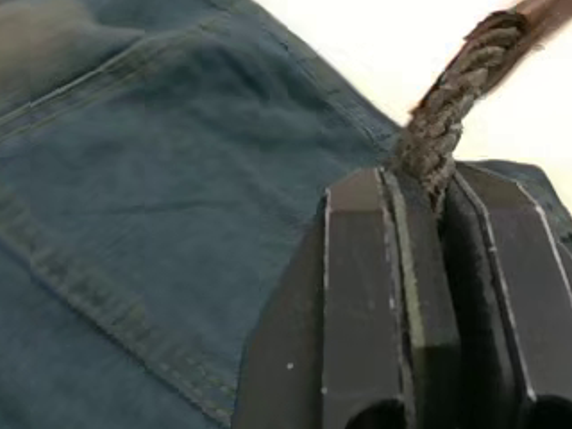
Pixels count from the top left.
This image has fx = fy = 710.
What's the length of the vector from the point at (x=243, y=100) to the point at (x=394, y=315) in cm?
25.4
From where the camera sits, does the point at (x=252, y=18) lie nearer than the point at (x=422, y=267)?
No
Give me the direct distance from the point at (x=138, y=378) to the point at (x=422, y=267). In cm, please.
15.5
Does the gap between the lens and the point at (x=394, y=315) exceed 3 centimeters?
Yes
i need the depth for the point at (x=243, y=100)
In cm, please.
30.8
